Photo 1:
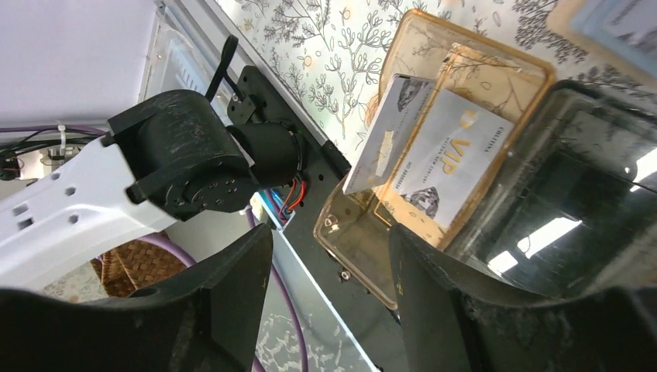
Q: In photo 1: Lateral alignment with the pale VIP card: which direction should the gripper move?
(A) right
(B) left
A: A
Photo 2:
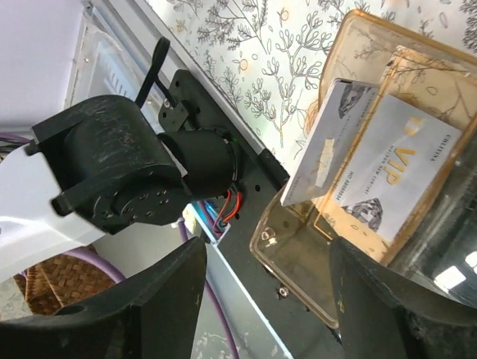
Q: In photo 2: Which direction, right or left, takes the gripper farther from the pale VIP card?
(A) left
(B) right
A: A
